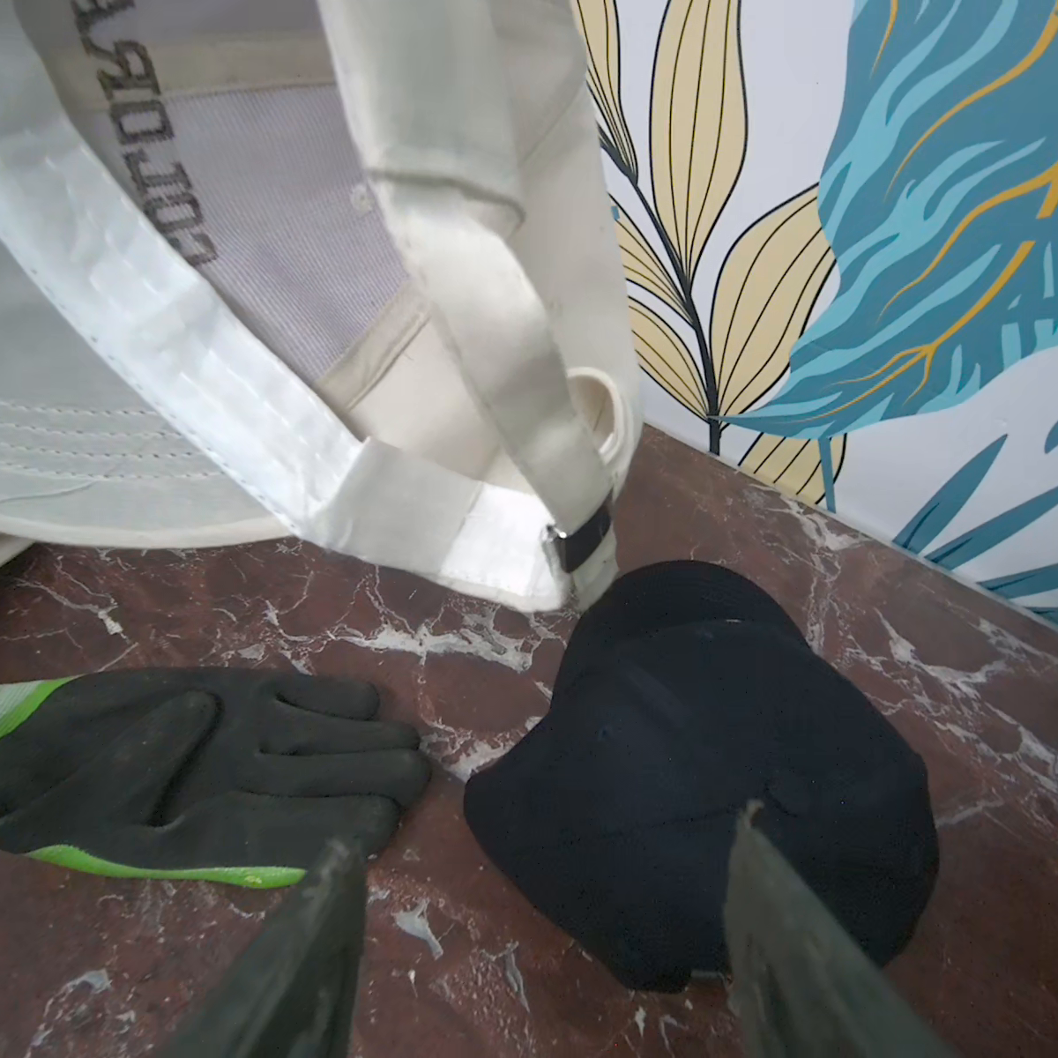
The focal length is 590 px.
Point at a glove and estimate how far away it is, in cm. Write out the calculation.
Position in the image: (151, 761)
Endpoints: (121, 877), (138, 669)
Span in pixels = √((138 − 121)² + (877 − 669)²) = 209 px
Physical span ≈ 9.4 cm
Depth = focal length × physical span / span in pixels = 590 × 9.4 / 209 = 26.5 cm
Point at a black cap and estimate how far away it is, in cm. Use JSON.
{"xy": [702, 761], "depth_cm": 20.9}
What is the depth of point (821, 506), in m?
0.530
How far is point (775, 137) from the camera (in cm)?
42.2
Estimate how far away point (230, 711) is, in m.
0.301
